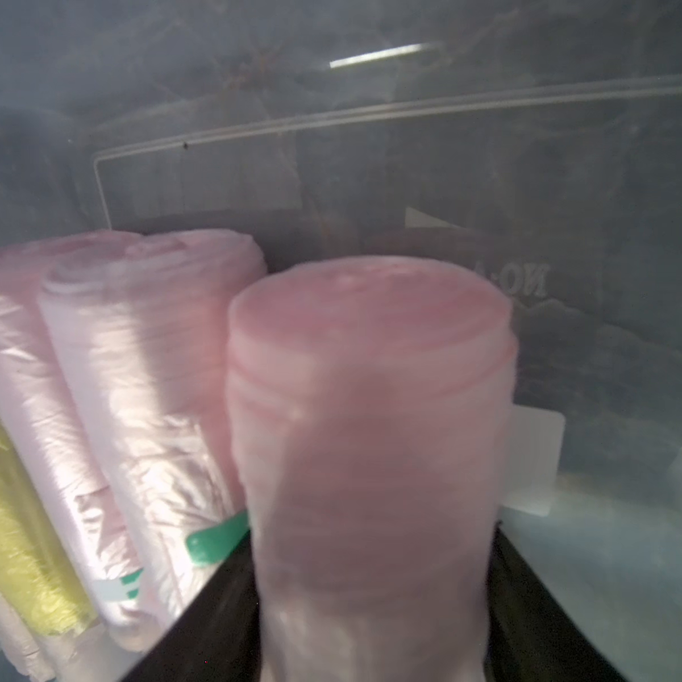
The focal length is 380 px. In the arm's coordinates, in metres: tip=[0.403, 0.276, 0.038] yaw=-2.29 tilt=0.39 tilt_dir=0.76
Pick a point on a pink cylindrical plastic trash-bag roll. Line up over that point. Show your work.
Pink cylindrical plastic trash-bag roll: at (133, 302)
Where the gripper would land: (404, 473)
Error right in the image ≈ -0.040 m
Error up in the image ≈ 0.061 m
Image right, in the arm's axes = (cos(yaw), sin(yaw)) = (cos(-2.29), sin(-2.29)) = (-0.659, -0.752)
Image up, in the arm's axes = (-sin(yaw), cos(yaw)) = (0.752, -0.659)
Move = error right × image right + error up × image up = -0.040 × (-0.659, -0.752) + 0.061 × (0.752, -0.659) = (0.072, -0.010) m
Target = tip + move = (0.403, 0.276) + (0.072, -0.010) = (0.475, 0.266) m
Distance to move = √(0.072² + (-0.010)²) = 0.073 m
Lined up before moving (within 0.02 m)? 0.073 ≥ 0.02, so no
